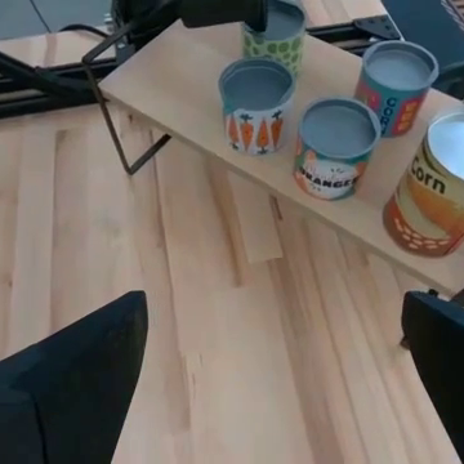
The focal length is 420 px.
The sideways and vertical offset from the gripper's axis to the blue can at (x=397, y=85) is 12.1 cm to the right and 4.9 cm up.
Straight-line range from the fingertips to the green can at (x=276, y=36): 34.6 cm.
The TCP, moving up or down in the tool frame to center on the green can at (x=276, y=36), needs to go 9.1 cm up.
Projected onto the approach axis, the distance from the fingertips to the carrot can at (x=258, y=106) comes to 27.1 cm.
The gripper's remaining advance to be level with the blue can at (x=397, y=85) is 27.9 cm.
